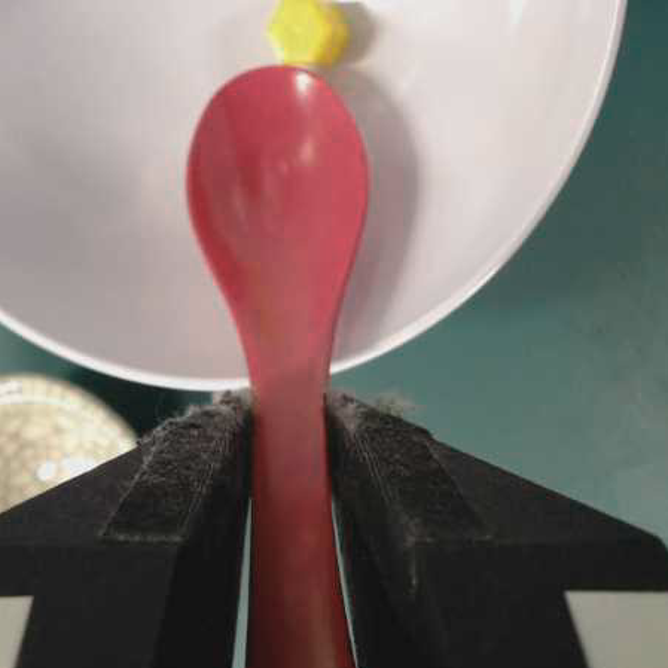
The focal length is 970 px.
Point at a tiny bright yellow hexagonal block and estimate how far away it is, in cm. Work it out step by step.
Position in the image: (308, 29)
Opposite edges: (268, 34), (350, 34)
Apparent span = 350 - 268 = 82 px
Real span ≈ 1.7 cm
Distance = focal length × real span / apparent span = 970 × 1.7 / 82 = 20.1 cm
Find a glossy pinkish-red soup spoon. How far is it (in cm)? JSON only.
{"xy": [277, 194], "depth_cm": 16.8}
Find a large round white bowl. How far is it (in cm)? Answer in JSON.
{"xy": [33, 179], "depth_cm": 20.3}
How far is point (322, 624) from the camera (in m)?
0.119
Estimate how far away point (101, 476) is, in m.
0.104
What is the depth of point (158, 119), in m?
0.213
